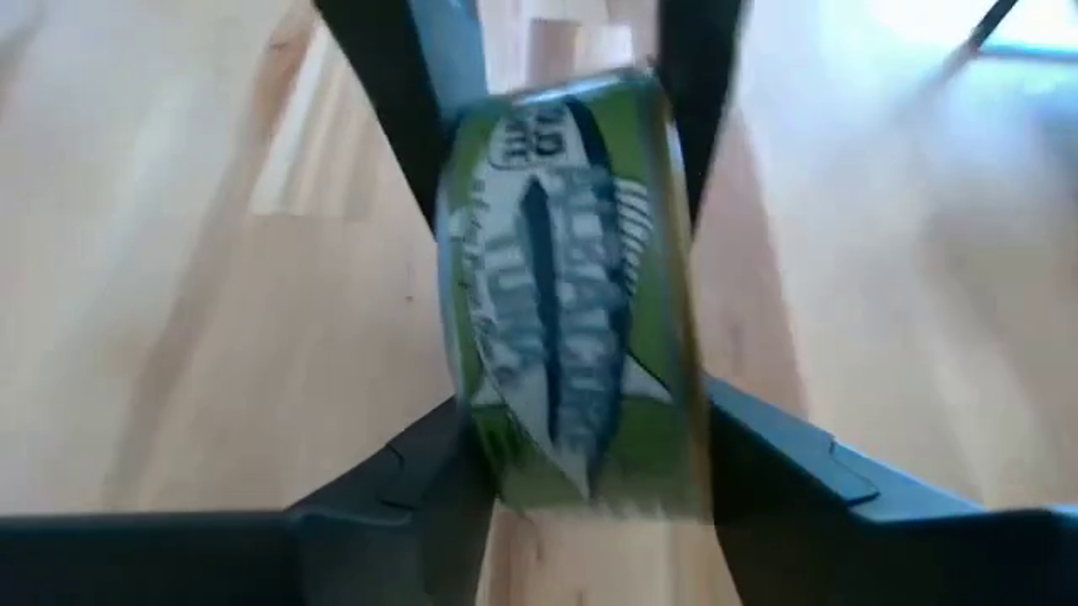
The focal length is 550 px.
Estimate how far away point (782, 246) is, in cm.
18.3
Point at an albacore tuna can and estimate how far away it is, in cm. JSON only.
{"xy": [563, 209], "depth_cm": 7.0}
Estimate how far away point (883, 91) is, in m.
0.23
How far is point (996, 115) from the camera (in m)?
0.22
